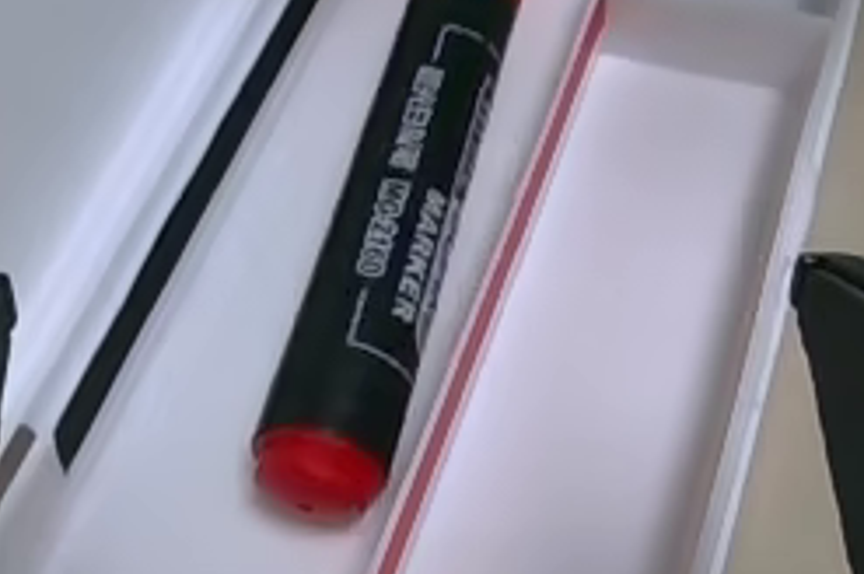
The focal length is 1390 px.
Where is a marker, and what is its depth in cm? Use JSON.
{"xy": [337, 411], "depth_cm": 17.7}
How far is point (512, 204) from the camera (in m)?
0.203
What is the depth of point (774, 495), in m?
0.182
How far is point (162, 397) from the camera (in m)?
0.190
